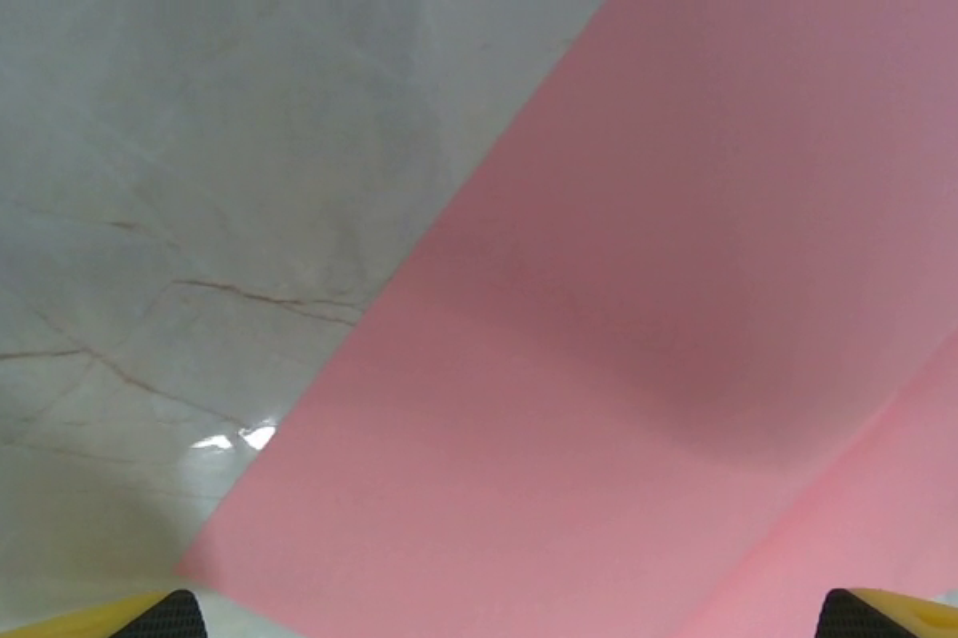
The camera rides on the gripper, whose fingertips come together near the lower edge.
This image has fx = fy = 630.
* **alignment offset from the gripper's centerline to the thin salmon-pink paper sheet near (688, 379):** Right 1 inch / up 1 inch.
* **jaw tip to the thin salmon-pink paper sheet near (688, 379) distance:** 2 inches.
